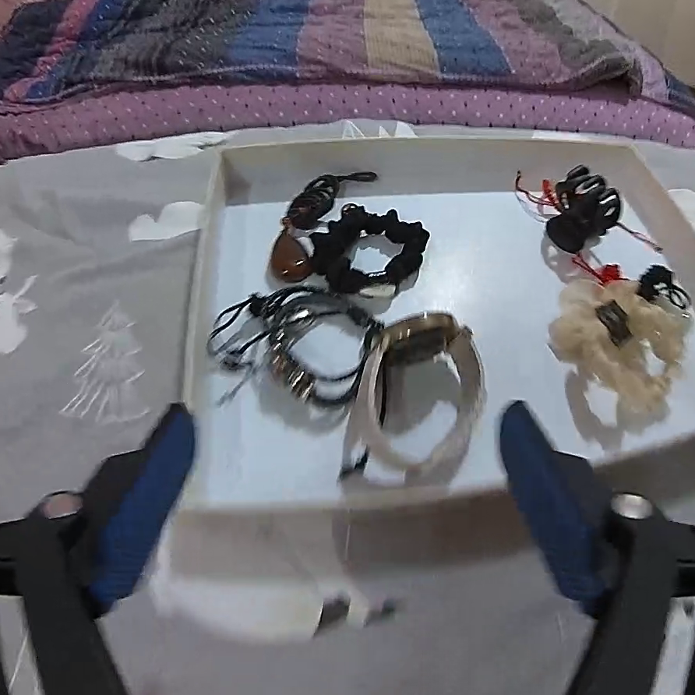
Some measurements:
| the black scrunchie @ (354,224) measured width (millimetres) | 66 |
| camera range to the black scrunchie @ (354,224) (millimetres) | 296 |
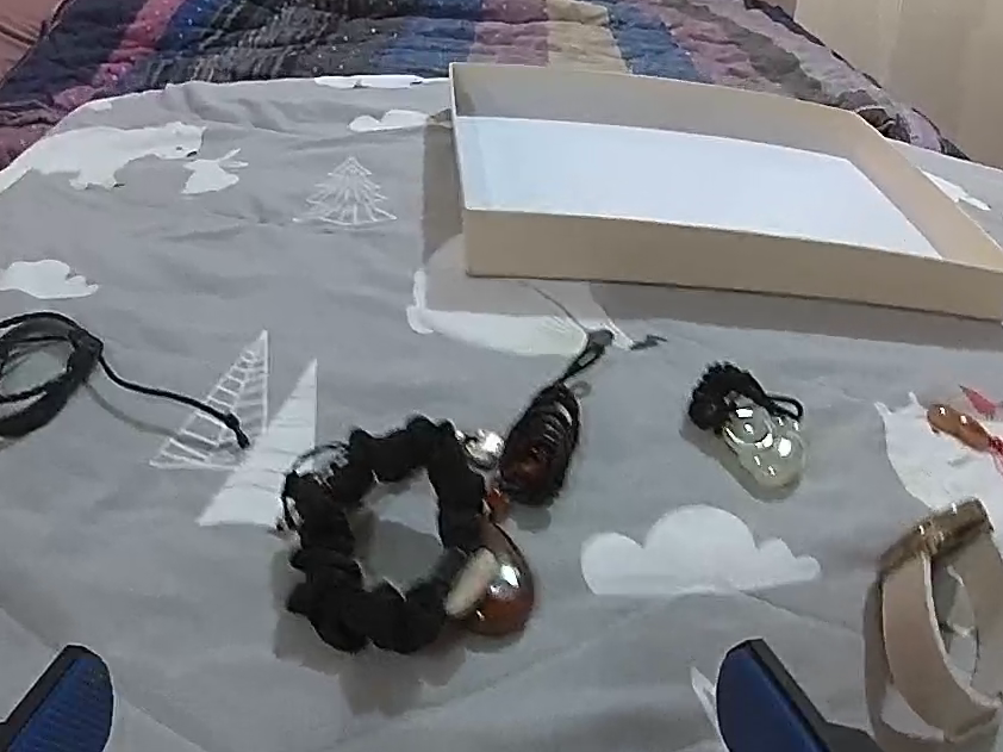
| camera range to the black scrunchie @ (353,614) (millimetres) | 194 |
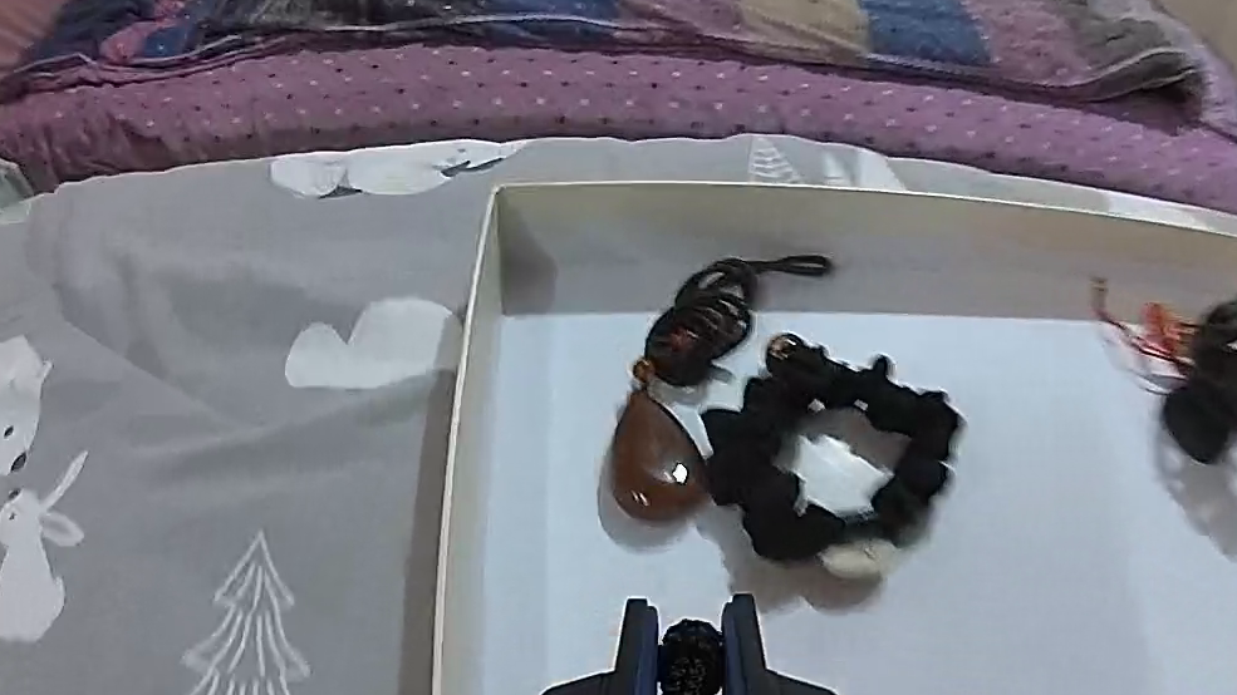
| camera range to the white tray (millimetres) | 188 |
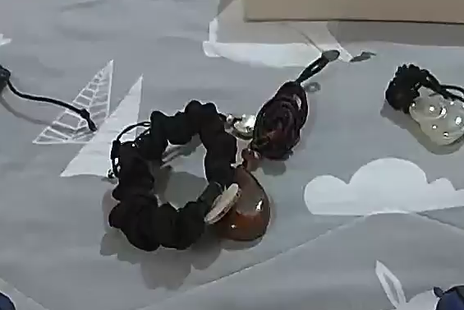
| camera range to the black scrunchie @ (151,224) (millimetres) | 210 |
